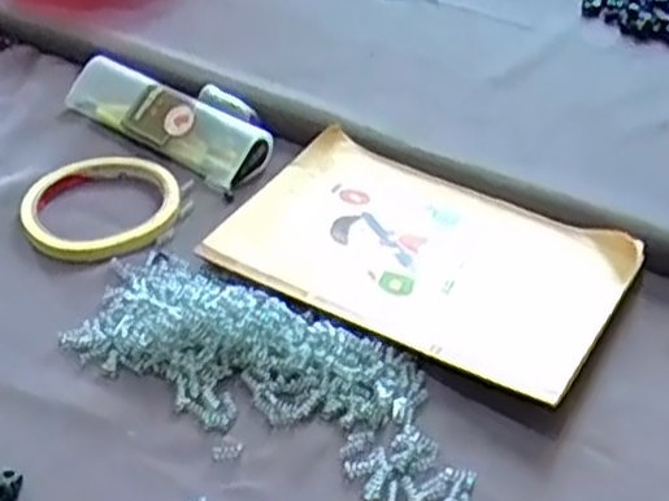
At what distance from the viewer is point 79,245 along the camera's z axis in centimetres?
51.6

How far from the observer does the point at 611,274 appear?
0.51 meters

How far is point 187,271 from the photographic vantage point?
0.49 metres

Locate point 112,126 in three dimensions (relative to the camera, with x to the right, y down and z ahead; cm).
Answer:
(-15.1, -8.4, 62.4)

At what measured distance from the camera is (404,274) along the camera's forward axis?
0.51 meters

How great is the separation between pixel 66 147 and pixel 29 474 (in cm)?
27.2

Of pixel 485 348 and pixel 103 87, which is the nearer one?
pixel 485 348

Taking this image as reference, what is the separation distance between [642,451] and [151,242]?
28.2cm

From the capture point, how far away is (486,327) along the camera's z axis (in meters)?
0.47

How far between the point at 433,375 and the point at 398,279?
0.07 m

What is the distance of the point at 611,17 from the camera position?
0.78 meters

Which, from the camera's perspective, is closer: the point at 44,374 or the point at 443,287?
the point at 44,374

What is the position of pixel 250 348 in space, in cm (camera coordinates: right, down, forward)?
(-4.1, 4.8, 45.1)

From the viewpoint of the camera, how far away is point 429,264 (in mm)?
514

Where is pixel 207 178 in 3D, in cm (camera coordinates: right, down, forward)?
(-8.1, -4.6, 59.0)

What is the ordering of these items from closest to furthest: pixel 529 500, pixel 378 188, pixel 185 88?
1. pixel 529 500
2. pixel 378 188
3. pixel 185 88

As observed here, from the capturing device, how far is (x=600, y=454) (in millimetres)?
436

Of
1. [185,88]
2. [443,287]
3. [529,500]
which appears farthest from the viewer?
[185,88]

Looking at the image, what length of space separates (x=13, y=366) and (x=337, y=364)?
0.16 metres

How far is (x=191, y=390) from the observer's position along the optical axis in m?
0.44

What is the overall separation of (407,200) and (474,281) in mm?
79

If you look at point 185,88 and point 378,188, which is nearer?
point 378,188

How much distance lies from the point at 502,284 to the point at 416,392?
93mm
